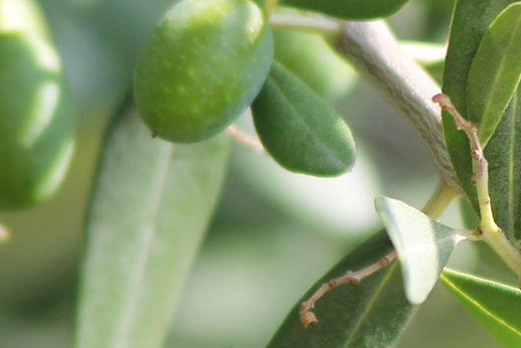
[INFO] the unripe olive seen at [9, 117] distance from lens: 24.9 cm.
